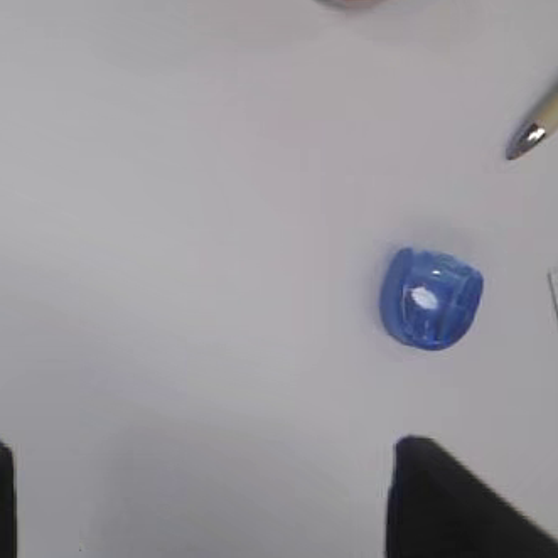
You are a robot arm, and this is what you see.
how much further does the gripper need to advance to be level with the blue pencil sharpener
Answer: 0.215 metres
Please say if the blue pencil sharpener is on the left or right of the tool.
Answer: Right
